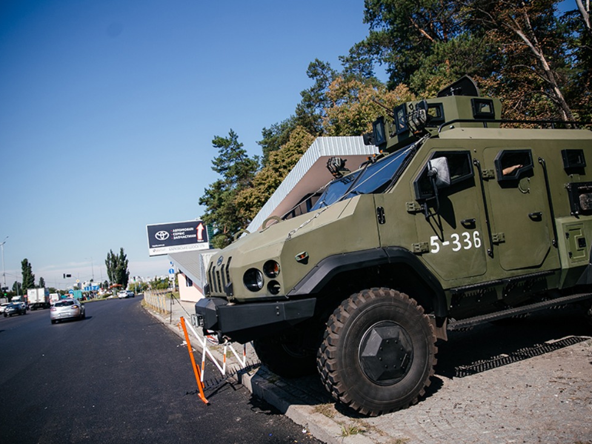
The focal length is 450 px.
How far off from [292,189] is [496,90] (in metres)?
7.89

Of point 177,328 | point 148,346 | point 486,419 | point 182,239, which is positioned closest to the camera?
point 486,419

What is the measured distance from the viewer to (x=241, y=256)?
461 centimetres

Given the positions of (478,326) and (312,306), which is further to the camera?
(478,326)

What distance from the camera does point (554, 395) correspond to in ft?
13.3

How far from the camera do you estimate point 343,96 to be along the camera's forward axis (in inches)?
1260

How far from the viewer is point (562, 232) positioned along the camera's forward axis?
17.3ft

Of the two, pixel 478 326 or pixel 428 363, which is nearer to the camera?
pixel 428 363

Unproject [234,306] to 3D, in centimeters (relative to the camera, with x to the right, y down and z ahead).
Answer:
(-58, 78, 414)

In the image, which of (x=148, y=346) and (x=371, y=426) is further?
(x=148, y=346)

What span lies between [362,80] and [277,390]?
39.4 m

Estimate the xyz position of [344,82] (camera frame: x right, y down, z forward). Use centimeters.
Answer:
(377, -1090, 3469)

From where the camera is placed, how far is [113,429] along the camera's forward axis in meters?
5.14

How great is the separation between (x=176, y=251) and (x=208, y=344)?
4036cm

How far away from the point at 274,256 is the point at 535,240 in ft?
10.3

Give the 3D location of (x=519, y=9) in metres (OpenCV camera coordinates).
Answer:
(6.83, -6.48, 13.61)

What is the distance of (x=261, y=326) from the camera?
408cm

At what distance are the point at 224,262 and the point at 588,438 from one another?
3.57 metres

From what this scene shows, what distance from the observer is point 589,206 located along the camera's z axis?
5.48 m

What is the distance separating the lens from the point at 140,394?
6.69 meters

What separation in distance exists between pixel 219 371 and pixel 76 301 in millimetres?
24694

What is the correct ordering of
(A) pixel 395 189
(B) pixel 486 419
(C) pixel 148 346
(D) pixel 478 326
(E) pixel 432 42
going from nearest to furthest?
(B) pixel 486 419 → (A) pixel 395 189 → (D) pixel 478 326 → (C) pixel 148 346 → (E) pixel 432 42

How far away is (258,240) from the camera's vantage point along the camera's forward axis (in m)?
4.81
